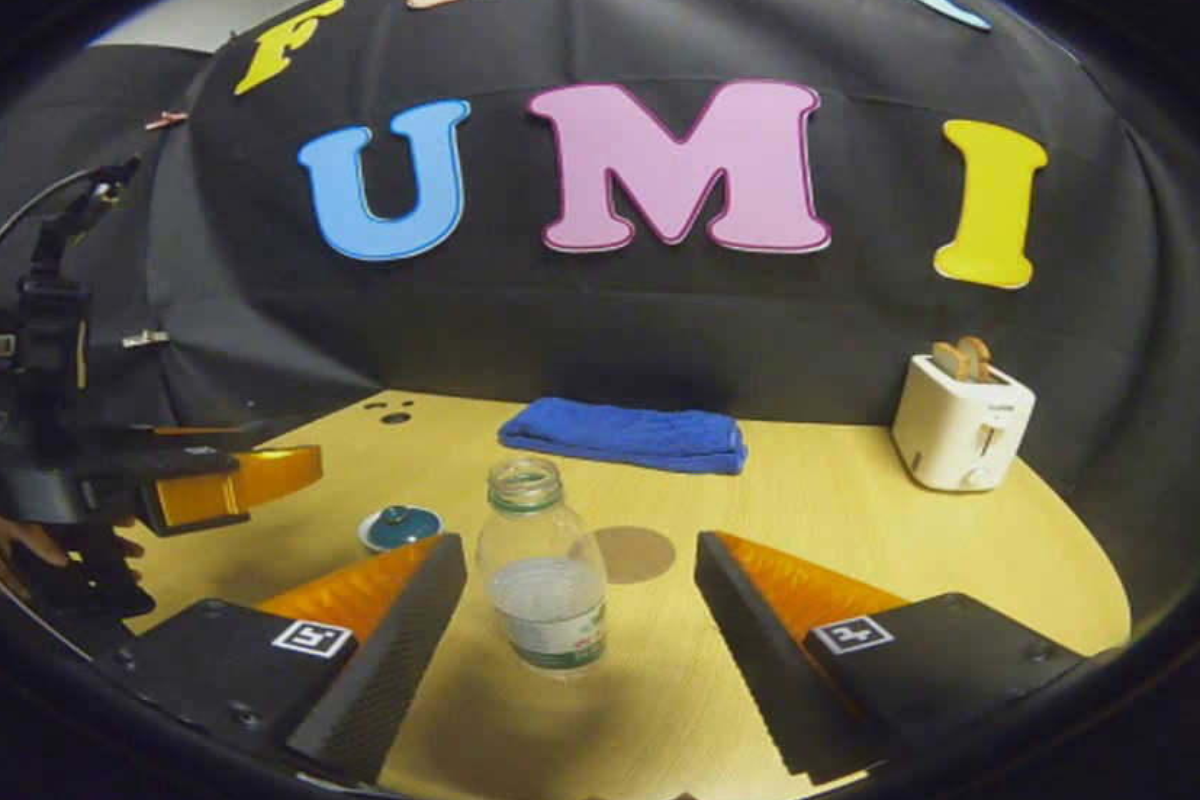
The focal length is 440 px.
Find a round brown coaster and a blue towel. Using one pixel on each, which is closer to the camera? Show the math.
Round brown coaster: at (637, 549), depth: about 39.8 cm
Blue towel: at (688, 440), depth: about 57.2 cm
Comparison: 39.8 < 57.2
Closer: round brown coaster
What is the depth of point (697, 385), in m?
0.616
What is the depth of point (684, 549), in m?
0.390
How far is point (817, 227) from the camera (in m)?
0.426
